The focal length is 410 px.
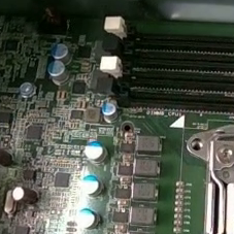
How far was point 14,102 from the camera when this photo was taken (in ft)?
0.659

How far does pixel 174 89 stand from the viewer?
0.623 feet

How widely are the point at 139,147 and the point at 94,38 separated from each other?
2.49 inches

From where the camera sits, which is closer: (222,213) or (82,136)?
(222,213)

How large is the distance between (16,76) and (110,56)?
50 millimetres

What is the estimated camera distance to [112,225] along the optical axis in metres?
0.176

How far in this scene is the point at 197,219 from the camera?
171mm

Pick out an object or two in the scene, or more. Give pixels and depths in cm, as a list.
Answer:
- matt green circuit board (42, 174): 18.7 cm

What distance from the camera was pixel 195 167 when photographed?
7.00 inches

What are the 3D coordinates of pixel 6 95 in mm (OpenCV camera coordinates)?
(-52, -10, 203)

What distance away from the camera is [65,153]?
0.619 feet

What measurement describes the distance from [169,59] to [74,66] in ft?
0.152

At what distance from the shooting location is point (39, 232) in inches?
7.07

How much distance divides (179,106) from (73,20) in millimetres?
72

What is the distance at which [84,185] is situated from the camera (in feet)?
0.573

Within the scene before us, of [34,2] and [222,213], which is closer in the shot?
[222,213]

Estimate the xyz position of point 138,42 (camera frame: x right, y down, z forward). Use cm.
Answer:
(1.1, -3.6, 19.6)
